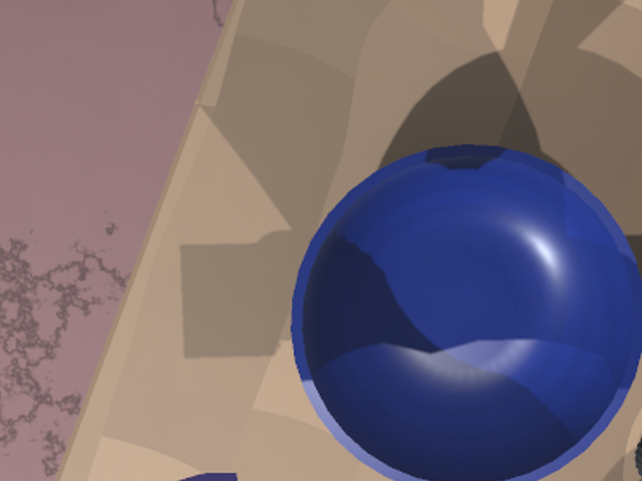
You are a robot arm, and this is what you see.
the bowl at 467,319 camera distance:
226 millimeters
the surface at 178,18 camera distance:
885 millimeters
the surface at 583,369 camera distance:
215 millimeters
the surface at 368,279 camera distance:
226 millimeters
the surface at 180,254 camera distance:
234 millimeters
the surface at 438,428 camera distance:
223 millimeters
